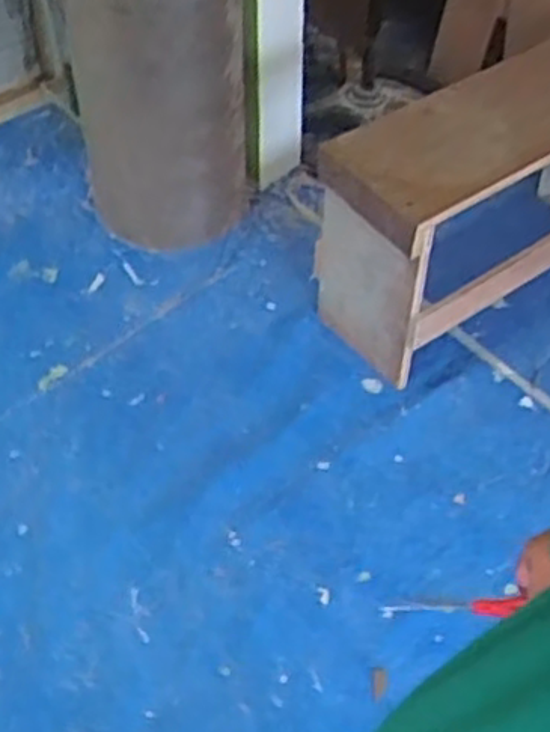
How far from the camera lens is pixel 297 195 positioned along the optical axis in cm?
209.3

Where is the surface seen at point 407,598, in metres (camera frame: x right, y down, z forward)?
(0.217, 0.381, 1.535)

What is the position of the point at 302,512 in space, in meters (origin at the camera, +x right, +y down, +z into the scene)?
(0.047, 0.255, 1.633)

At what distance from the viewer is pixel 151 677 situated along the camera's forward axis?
57.18 inches

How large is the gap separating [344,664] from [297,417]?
18.79 inches

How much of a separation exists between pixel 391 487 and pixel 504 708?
1338mm

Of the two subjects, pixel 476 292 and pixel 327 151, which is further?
pixel 476 292

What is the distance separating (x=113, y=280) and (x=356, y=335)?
1.709ft

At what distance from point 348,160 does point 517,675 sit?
4.168ft

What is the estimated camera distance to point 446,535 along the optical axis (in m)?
1.60

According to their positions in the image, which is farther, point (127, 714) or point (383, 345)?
point (383, 345)

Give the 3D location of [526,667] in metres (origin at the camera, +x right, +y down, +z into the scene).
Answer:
(0.090, 0.109, 0.336)

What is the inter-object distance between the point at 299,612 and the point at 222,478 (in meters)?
0.28

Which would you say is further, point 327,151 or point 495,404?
point 495,404

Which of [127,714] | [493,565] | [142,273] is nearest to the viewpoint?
[127,714]

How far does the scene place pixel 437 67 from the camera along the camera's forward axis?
85.50 inches

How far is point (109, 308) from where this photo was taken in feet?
6.31

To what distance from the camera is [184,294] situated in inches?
76.70

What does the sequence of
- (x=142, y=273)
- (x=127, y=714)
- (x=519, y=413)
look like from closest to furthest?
(x=127, y=714) < (x=519, y=413) < (x=142, y=273)

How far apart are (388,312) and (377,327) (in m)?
0.06

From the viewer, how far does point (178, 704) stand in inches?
56.15

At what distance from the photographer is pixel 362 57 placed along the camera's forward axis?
2.33 m

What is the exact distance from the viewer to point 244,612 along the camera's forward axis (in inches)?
59.75
